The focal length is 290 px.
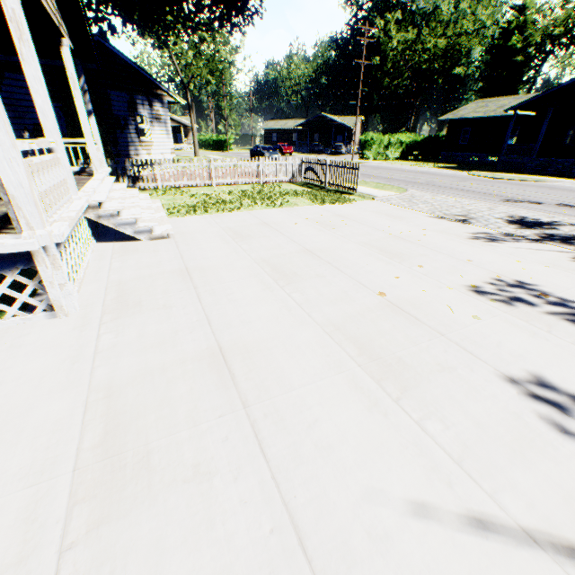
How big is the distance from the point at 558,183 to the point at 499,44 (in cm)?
4628

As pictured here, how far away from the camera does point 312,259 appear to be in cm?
571

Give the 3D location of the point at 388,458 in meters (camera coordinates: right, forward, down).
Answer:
(0.75, 2.13, 1.27)

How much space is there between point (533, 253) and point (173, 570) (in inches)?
305

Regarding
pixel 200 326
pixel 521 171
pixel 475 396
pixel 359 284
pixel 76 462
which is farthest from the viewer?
pixel 521 171

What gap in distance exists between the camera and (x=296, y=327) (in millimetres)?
3619

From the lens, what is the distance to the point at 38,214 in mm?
3205

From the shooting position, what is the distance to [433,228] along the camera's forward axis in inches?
308

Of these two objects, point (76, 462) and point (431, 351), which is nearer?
point (76, 462)

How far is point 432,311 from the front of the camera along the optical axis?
4.00m

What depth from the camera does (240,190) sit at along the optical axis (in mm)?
13508

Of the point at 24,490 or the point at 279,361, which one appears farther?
the point at 279,361

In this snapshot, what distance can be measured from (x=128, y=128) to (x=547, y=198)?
72.6 feet

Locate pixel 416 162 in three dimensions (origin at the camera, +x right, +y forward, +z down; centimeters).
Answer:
(1511, 3369, -1469)

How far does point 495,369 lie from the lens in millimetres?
2979

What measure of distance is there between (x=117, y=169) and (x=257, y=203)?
6.89 m

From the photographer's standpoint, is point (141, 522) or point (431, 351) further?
point (431, 351)

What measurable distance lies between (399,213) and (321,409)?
8.47 m

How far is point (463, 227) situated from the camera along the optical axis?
7938 millimetres

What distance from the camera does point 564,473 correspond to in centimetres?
204

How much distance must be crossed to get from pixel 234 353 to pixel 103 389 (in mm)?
1257

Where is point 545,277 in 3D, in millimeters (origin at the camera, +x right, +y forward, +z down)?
(4541, 5055, -182)

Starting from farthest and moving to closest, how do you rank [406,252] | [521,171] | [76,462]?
[521,171]
[406,252]
[76,462]
